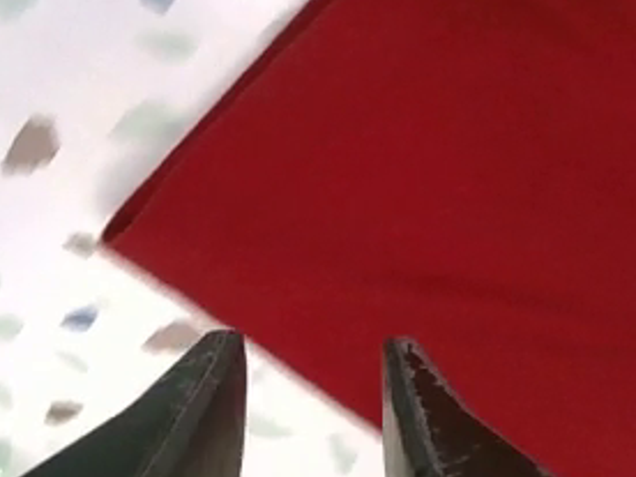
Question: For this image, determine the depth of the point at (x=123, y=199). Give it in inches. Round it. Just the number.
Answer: 10

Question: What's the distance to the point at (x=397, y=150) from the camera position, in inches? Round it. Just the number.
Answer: 9

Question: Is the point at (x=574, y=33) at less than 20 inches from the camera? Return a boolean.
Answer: true

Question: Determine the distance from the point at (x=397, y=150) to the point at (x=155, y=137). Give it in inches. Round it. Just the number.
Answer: 3

